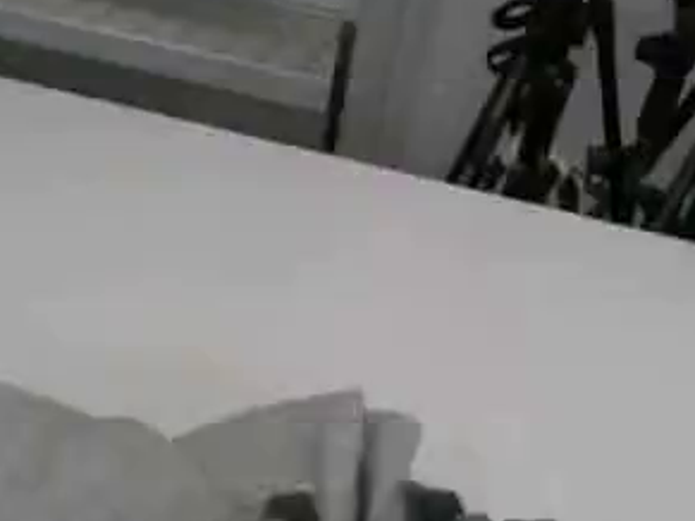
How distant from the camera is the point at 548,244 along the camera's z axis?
1.860 feet

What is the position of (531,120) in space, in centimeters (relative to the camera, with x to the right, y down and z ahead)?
(22.7, -17.0, 100.0)

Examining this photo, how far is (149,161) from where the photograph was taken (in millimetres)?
570

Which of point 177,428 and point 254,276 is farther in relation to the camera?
point 254,276

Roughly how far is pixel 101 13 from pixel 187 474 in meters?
0.979

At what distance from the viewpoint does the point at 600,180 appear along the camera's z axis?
1137 millimetres

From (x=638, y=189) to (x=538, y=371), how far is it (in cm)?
77.2

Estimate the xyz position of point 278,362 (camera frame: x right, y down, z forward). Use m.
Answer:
(-0.034, 0.050, 0.388)

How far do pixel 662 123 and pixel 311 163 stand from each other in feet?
2.118

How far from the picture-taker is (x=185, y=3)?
49.41 inches

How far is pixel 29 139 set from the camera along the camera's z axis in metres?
0.567

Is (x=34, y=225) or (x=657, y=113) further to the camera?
(x=657, y=113)

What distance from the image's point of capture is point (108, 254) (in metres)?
0.449

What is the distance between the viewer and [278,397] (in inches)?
14.33

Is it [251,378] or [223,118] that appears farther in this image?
[223,118]

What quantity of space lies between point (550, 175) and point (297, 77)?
35.4cm

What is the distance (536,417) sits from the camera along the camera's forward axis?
0.388m

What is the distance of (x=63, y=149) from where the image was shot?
56.4 centimetres

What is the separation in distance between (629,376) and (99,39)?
85.2 cm

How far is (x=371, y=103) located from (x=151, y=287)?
0.990 metres

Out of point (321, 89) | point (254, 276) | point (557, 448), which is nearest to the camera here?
point (557, 448)

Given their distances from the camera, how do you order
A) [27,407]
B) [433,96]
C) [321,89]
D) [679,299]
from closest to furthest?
[27,407] < [679,299] < [321,89] < [433,96]

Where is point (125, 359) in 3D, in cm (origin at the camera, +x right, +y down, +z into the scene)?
(-10.4, 4.7, 36.7)
